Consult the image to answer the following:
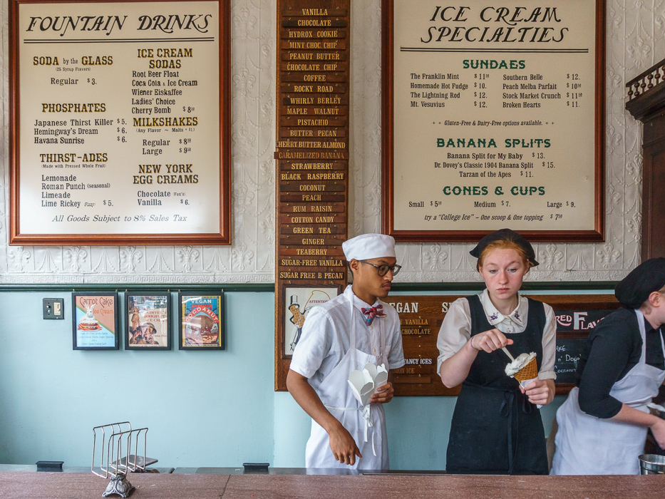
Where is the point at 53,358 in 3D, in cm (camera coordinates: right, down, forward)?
(-177, 69, 282)

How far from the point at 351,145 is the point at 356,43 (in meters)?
0.64

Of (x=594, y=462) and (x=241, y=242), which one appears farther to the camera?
(x=241, y=242)

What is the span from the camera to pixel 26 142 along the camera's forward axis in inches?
110

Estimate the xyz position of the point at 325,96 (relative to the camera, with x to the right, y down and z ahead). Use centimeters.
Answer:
(-4, -91, 265)

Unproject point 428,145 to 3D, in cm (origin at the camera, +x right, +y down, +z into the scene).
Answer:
(60, -66, 283)

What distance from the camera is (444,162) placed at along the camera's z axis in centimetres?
283

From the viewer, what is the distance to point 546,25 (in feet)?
9.33

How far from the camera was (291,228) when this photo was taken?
2.66m

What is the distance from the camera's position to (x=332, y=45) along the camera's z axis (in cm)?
264

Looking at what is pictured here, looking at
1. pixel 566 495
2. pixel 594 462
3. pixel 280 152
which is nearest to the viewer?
pixel 566 495

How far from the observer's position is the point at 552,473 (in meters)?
2.08

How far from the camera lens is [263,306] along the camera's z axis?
2840 mm

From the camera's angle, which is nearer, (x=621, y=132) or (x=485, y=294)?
(x=485, y=294)

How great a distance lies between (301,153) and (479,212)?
117 centimetres

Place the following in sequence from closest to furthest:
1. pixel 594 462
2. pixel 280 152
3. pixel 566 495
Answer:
pixel 566 495 < pixel 594 462 < pixel 280 152

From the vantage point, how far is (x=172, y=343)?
2823mm

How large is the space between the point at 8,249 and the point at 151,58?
4.96 feet

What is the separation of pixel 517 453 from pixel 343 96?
6.68 ft

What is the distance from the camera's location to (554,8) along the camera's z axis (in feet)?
9.31

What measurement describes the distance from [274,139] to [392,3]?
44.1 inches

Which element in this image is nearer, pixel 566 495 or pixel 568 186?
pixel 566 495

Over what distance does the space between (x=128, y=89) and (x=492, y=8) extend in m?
2.35
